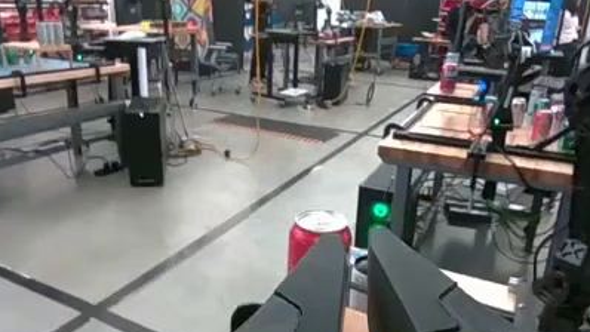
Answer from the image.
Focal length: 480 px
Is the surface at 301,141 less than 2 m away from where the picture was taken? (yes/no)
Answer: no
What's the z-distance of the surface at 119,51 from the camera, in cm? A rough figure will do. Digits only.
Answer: 378
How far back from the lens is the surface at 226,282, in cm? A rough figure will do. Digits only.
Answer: 242
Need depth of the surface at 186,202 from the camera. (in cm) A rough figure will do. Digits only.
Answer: 334
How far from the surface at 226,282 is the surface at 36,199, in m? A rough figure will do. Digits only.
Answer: 1.73
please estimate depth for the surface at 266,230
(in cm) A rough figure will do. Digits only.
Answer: 297
